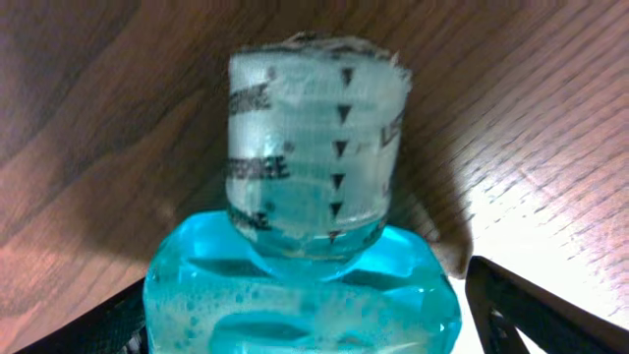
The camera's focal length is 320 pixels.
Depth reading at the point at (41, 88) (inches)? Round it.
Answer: 3 inches
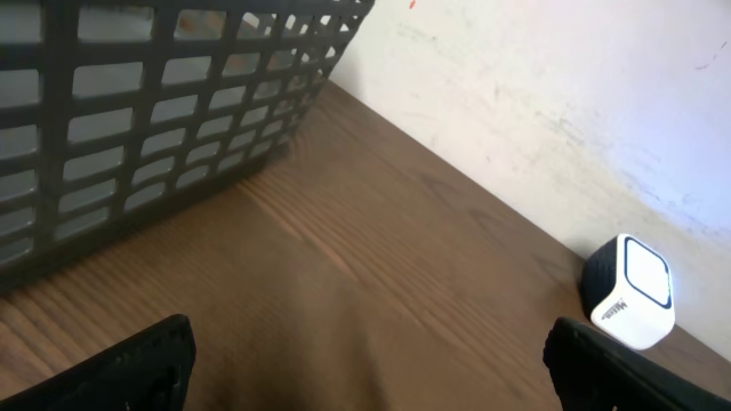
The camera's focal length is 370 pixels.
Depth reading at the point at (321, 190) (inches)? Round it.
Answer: 15 inches
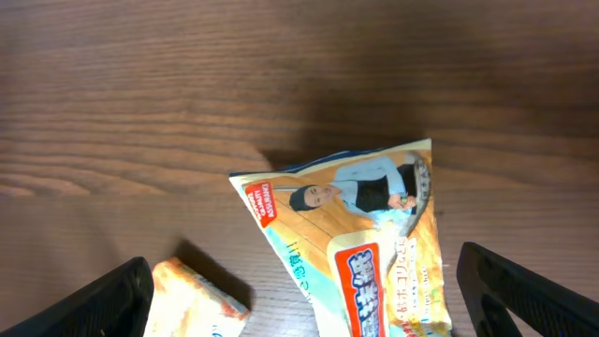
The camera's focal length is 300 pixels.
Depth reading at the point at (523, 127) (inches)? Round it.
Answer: 8 inches
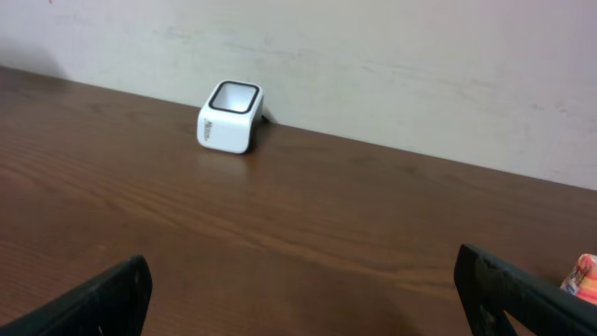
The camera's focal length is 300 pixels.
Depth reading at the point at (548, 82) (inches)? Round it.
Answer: 19 inches
